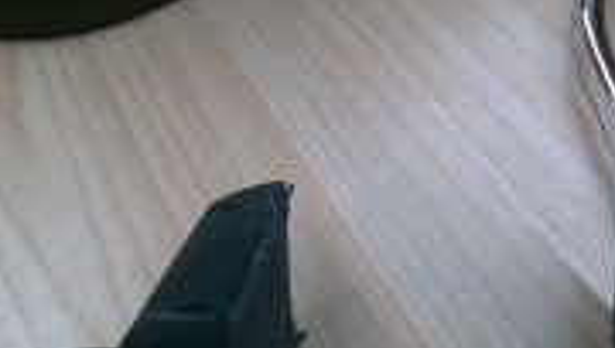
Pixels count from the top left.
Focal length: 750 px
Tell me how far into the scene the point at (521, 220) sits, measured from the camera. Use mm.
114
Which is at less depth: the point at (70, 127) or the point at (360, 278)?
point at (360, 278)
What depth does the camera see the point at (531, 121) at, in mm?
124
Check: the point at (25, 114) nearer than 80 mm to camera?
no
